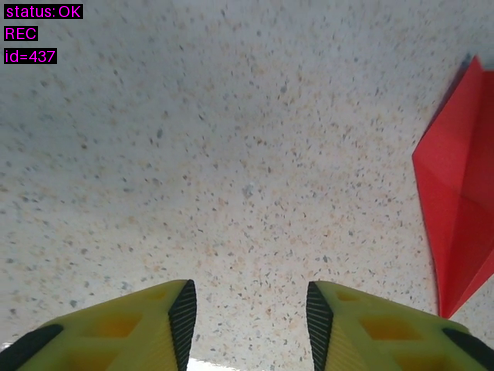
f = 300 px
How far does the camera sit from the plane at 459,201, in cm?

About 24.1cm.

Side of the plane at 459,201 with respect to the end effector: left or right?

That's right.

